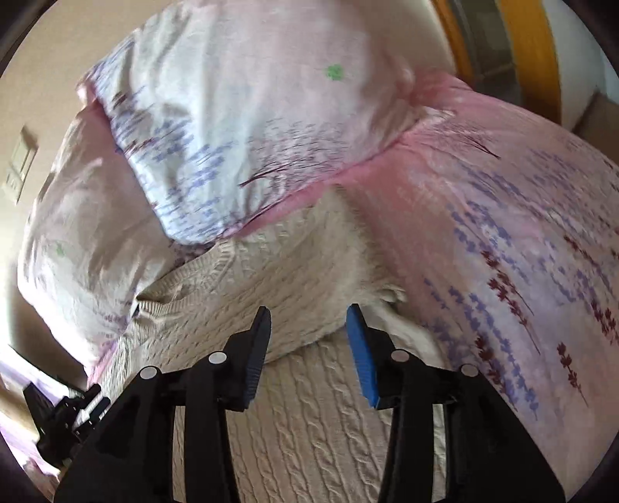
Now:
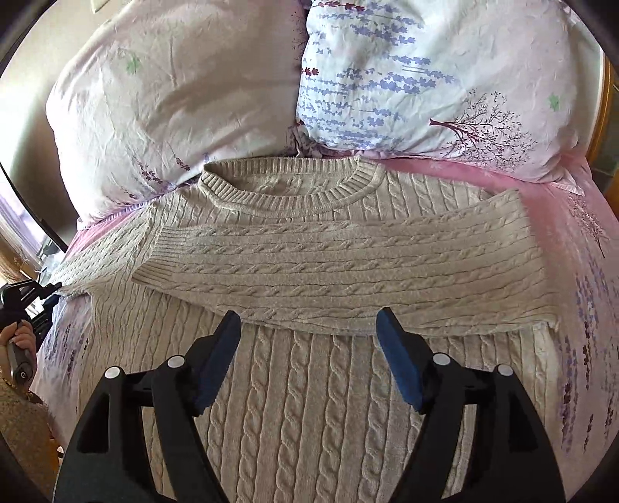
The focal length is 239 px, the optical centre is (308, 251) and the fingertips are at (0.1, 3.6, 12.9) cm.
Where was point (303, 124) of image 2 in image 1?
[174, 239]
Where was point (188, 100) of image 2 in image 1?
[103, 260]
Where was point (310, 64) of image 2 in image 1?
[151, 199]
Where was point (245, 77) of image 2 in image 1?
[125, 229]
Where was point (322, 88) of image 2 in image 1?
[166, 211]
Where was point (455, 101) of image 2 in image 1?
[243, 158]
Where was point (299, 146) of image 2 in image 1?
[185, 254]
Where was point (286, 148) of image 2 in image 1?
[176, 261]
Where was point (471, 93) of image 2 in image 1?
[250, 141]
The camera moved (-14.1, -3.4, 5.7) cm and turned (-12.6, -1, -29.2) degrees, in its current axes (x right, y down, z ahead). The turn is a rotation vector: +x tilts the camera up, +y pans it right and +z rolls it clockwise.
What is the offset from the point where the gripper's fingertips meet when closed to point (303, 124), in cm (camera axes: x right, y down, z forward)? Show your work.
Match in image 1: (174, 239)
Lens distortion: too large to triangulate
Depth by eye ≈ 25.2 cm
Right of the camera ≈ -0.7 cm
Down from the camera ≈ -15.0 cm
From the fingertips = (right, down, depth) − fingertips = (-0.7, -15.0, 25.2) − (0.1, 3.6, 12.9) = (-0.8, -18.6, 12.3) cm
Is that point where the fingertips would close? no
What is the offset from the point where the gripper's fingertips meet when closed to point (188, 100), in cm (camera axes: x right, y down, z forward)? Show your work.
Match in image 1: (103, 260)
Lens distortion: too large to triangulate
Depth by eye ≈ 20.1 cm
Right of the camera ≈ -13.4 cm
Down from the camera ≈ -16.8 cm
From the fingertips = (right, down, depth) − fingertips = (-13.4, -16.8, 20.1) − (0.1, 3.6, 12.9) = (-13.5, -20.4, 7.2) cm
Is that point where the fingertips would close? no
